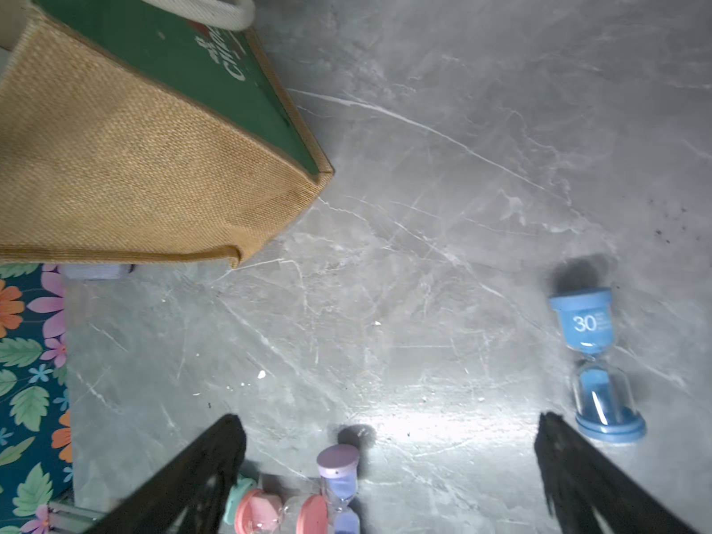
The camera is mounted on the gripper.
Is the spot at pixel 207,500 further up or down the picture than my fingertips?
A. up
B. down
B

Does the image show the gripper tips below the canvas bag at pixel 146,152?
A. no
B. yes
B

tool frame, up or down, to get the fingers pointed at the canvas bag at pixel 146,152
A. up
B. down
A

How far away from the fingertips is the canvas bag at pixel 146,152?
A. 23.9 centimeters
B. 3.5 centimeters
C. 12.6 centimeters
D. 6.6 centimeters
A

